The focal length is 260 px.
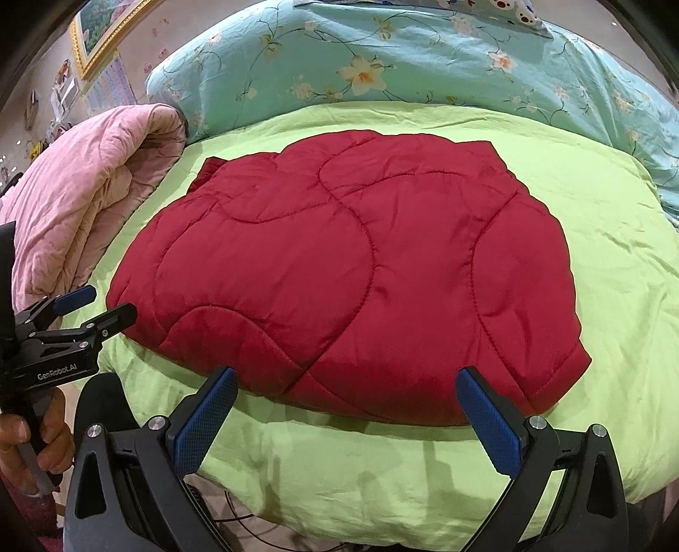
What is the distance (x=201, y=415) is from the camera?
0.249 ft

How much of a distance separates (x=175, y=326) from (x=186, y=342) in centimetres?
1.8

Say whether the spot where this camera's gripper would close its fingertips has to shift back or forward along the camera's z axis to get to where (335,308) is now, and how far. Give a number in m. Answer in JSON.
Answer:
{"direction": "forward", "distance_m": 0.023}

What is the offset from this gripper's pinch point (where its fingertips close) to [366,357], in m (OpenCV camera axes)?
(0.011, 0.000, 0.010)

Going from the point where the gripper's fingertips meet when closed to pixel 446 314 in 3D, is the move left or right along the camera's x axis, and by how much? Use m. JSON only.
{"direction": "right", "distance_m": 0.056}

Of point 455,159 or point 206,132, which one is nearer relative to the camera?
point 455,159

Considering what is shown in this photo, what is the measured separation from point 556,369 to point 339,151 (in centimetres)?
28.8

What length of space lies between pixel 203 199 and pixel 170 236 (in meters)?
0.061

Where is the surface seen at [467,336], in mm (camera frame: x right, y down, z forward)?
(68, 25, 130)

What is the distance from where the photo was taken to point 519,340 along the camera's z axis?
122 mm

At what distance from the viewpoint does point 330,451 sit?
0.167 meters

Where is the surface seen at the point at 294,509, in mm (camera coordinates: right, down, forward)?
(-39, 171, 148)

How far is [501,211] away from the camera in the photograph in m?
0.166

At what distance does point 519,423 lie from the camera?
64 mm

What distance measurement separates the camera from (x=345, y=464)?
157 millimetres

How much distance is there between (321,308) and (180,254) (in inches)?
6.06

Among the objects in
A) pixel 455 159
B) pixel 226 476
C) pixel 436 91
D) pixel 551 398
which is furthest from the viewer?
pixel 436 91

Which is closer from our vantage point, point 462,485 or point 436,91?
point 462,485

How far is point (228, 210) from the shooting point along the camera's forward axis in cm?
22.4

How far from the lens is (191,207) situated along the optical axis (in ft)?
0.852

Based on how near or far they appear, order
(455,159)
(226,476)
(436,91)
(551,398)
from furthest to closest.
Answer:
(436,91) > (455,159) > (226,476) > (551,398)

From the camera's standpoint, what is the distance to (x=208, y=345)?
17.4 cm

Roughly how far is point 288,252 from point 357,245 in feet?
0.151

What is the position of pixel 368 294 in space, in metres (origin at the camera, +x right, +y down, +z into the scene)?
(0.014, 0.002, 0.152)

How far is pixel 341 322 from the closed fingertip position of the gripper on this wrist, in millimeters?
27

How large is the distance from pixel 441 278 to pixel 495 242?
5.1 centimetres

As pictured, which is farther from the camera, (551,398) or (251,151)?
(251,151)
